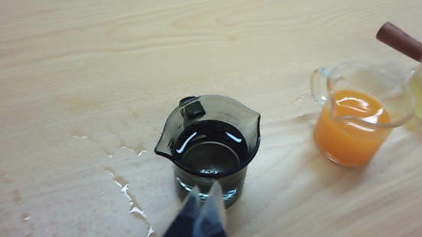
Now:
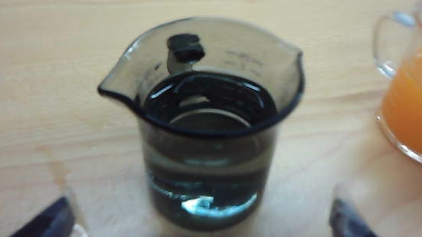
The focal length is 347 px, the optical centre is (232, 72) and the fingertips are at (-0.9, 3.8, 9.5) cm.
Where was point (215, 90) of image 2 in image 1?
[211, 132]
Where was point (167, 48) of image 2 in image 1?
[184, 113]
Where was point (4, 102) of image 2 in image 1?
[74, 139]
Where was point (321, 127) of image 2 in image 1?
[278, 142]
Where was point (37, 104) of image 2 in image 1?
[97, 139]
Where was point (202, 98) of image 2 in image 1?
[204, 137]
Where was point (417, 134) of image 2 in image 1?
[331, 148]
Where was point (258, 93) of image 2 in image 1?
[237, 135]
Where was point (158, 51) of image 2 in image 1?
[179, 119]
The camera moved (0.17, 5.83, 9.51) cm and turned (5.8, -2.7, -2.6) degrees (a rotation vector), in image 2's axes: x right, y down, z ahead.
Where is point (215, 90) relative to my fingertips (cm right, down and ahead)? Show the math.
In image 1: (211, 132)
Lens distortion: small
Corrected for the turn = (211, 132) rotated by (-5.8, 2.7, 2.6) degrees = (224, 168)
Shift in y = 168 - 90 = 78 px
Pixels from centre = 168 - 72 = 96 px
Depth = (focal length × move down - pixels from centre × move ahead) / shift = (347 × 5.83 - 96 × 9.51) / 78 = (2023.01 - 912.96) / 78 = 1110.05 / 78 = 14.2 cm
Right of the camera = (x - centre x) × depth / focal length = (215 - 232) × 14.2 / 347 = -0.7 cm
Down from the camera = (y - centre y) × depth / focal length = (90 - 72) × 14.2 / 347 = 0.7 cm
From the fingertips = (right, down, depth) - fingertips = (-0.7, 0.7, 14.2) - (-0.9, 3.8, 9.5) = (0.2, -3.1, 4.7) cm
Between the fingers? no
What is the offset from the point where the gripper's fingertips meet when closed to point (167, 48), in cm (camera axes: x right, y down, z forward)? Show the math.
In image 1: (184, 113)
Lens distortion: small
Corrected for the turn = (184, 113) rotated by (-5.8, 2.7, 2.6) degrees = (197, 147)
Shift in y = 147 - 48 = 99 px
Pixels from centre = 147 - 72 = 75 px
Depth = (focal length × move down - pixels from centre × move ahead) / shift = (347 × 5.83 - 75 × 9.51) / 99 = (2023.01 - 713.25) / 99 = 1309.76 / 99 = 13.2 cm
Right of the camera = (x - centre x) × depth / focal length = (167 - 232) × 13.2 / 347 = -2.5 cm
Down from the camera = (y - centre y) × depth / focal length = (48 - 72) × 13.2 / 347 = -0.9 cm
From the fingertips = (right, down, depth) - fingertips = (-2.5, -0.9, 13.2) - (-0.9, 3.8, 9.5) = (-1.6, -4.7, 3.7) cm
Between the fingers? no
